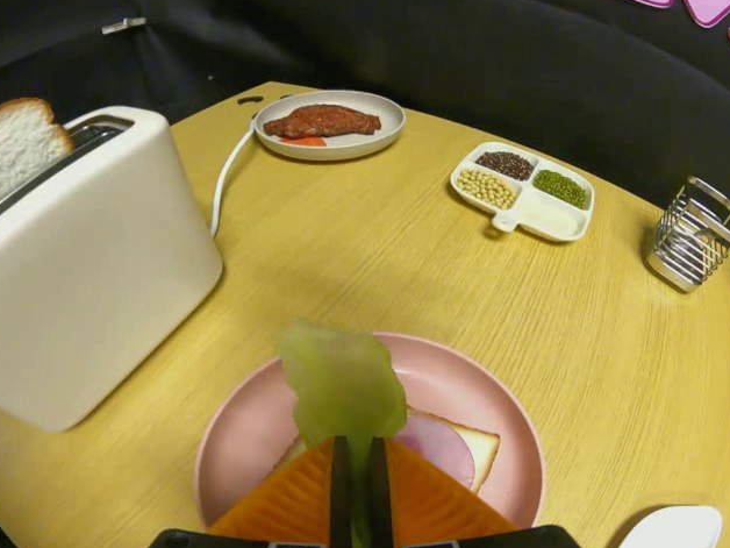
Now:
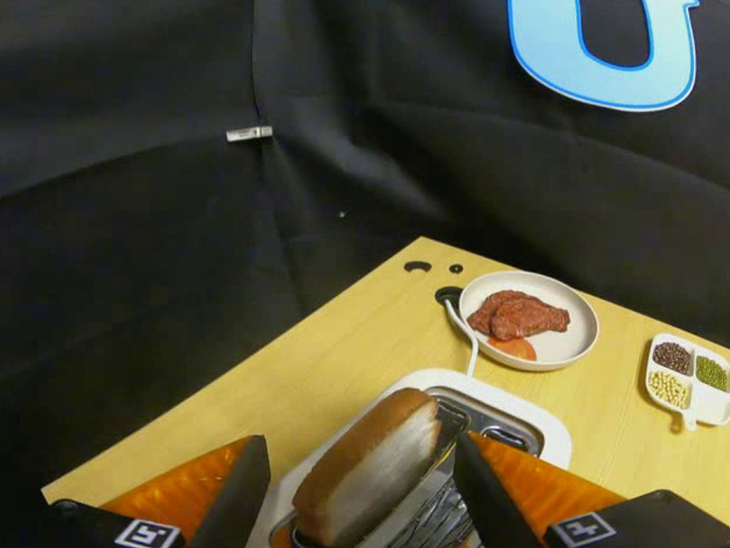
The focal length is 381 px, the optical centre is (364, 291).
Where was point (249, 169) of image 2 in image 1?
[125, 54]
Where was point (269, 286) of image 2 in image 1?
hidden
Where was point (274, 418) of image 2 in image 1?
hidden
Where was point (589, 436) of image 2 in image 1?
[362, 221]
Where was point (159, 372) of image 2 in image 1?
hidden
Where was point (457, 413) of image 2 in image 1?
[94, 133]
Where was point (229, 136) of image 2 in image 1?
[104, 31]
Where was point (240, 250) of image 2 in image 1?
hidden
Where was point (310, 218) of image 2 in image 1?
[183, 88]
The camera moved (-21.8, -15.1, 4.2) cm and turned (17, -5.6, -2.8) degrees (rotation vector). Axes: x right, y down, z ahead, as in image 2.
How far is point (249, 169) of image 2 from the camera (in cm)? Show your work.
Same point in image 1: (125, 54)
Lens distortion: too large to triangulate
Depth ≈ 74.8 cm
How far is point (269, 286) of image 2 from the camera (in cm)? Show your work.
Same point in image 1: hidden, so can't triangulate
Depth ≈ 90.3 cm
